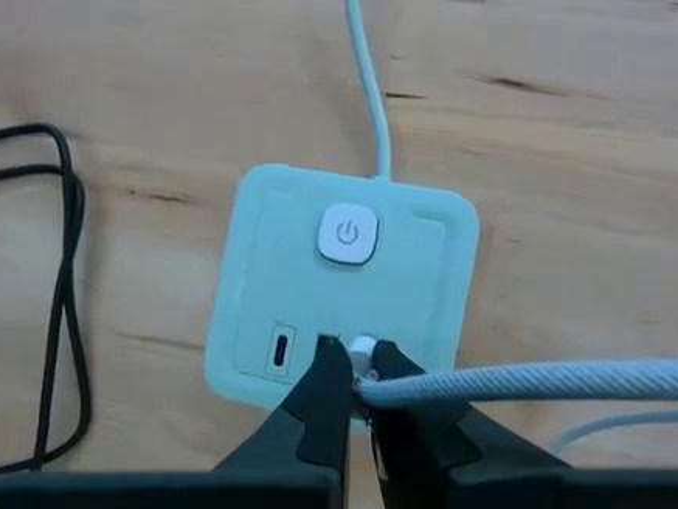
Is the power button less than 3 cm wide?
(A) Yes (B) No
A
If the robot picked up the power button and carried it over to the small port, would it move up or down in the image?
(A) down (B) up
A
